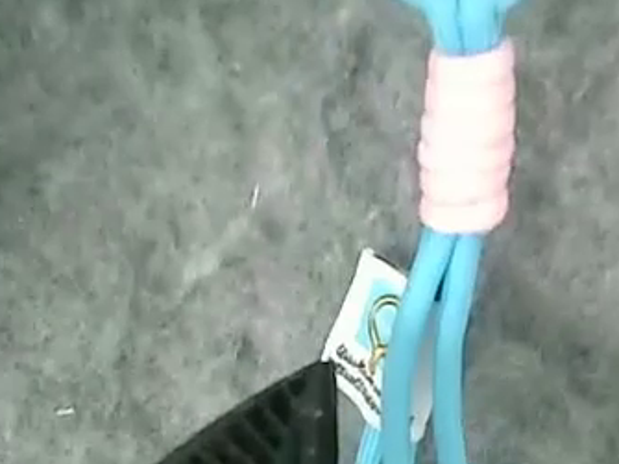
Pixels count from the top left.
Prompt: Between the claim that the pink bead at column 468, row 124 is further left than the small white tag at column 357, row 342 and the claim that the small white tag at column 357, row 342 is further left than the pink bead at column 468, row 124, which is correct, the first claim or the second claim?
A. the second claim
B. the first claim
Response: A

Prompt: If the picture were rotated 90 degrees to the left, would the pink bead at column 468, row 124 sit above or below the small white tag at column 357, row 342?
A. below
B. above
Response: B

